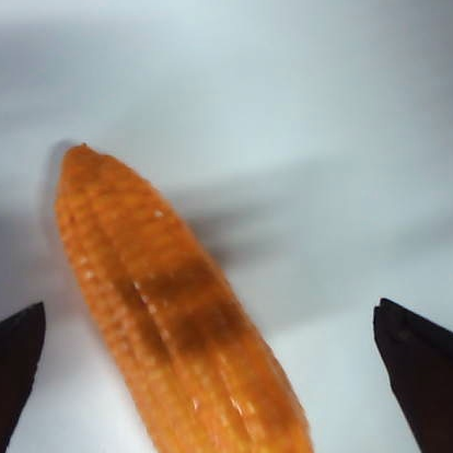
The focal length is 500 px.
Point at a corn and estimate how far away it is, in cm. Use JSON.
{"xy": [211, 392], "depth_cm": 14.4}
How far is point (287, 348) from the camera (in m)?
0.214
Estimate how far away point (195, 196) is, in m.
0.210
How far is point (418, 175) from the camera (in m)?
0.248
